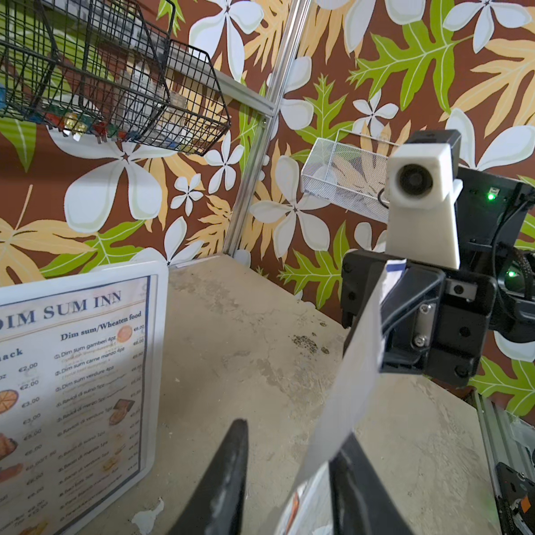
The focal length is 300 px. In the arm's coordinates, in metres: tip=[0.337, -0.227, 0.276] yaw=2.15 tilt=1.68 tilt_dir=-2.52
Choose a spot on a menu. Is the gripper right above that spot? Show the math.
Menu: pixel (13, 387)
Going straight down, the gripper lands: below the picture
Offset right in the picture ~ -0.148 m
Offset up in the picture ~ 0.077 m
Picture right, in the arm's axes = (cos(yaw), sin(yaw)) = (cos(2.15), sin(2.15)) = (-0.547, 0.837)
Picture up, in the arm's axes = (-sin(yaw), cos(yaw)) = (-0.837, -0.547)
Move = offset right * picture right + offset up * picture up = -0.148 * (-0.547, 0.837) + 0.077 * (-0.837, -0.547) = (0.017, -0.166) m
Target = tip + move = (0.337, -0.227) + (0.017, -0.166) = (0.354, -0.393) m
Distance to move = sqrt(0.017**2 + (-0.166)**2) = 0.167 m
Lined up (within 0.02 m)? 0.167 >= 0.02, so no
